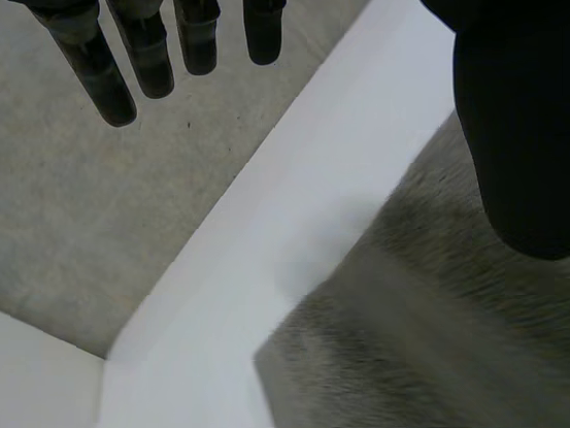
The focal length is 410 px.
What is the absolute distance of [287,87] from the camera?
1.988ft

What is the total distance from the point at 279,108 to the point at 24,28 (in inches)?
13.45

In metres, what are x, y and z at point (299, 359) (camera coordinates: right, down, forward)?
(0.008, 0.086, 0.239)

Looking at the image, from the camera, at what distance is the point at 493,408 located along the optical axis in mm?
141

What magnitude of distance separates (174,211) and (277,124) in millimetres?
200

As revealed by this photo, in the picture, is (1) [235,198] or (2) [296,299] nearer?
(2) [296,299]

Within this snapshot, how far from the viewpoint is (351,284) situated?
0.243 metres

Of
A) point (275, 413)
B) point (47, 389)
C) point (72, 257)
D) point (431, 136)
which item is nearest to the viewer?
point (275, 413)

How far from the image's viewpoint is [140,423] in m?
0.359

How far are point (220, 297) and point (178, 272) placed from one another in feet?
0.585

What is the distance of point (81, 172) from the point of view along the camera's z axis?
541mm

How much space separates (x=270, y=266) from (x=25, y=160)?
1.266 feet

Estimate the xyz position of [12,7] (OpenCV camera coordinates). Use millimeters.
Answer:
(-325, -247, 473)

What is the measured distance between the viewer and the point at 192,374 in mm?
336

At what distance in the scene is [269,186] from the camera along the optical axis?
1.520ft

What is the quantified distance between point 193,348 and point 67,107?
0.361 meters

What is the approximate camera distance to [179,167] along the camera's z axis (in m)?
0.582

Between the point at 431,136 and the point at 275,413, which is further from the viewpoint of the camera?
the point at 431,136

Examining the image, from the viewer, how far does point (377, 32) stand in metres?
0.492

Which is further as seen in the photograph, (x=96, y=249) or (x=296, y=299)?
(x=96, y=249)

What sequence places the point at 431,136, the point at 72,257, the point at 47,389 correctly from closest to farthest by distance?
the point at 431,136 → the point at 47,389 → the point at 72,257

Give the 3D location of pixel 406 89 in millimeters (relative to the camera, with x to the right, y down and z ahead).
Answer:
(102, -105, 344)

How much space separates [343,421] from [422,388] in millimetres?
43
